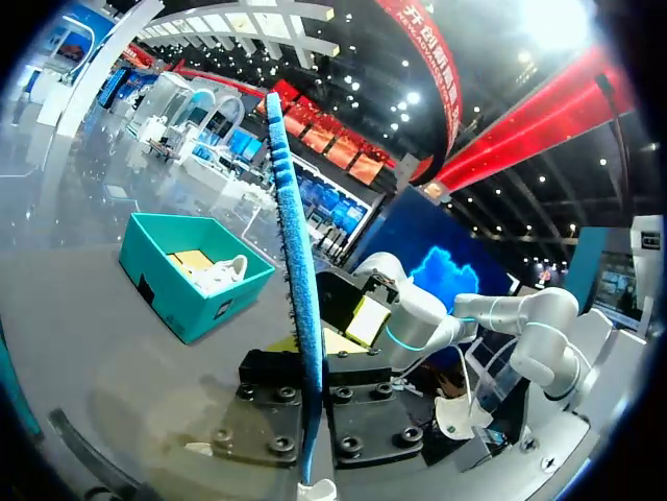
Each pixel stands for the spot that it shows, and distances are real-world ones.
* **distance from the spot at (x=305, y=374) to the spot at (x=154, y=229):** 0.592 metres.
* **range offset the spot at (x=154, y=229) behind the spot at (x=305, y=374):** 0.380 metres.
* **nearer the camera, the spot at (x=222, y=240) or the spot at (x=199, y=291):** The spot at (x=199, y=291).
* **far object the spot at (x=260, y=166) vs the spot at (x=253, y=230):** The spot at (x=260, y=166).
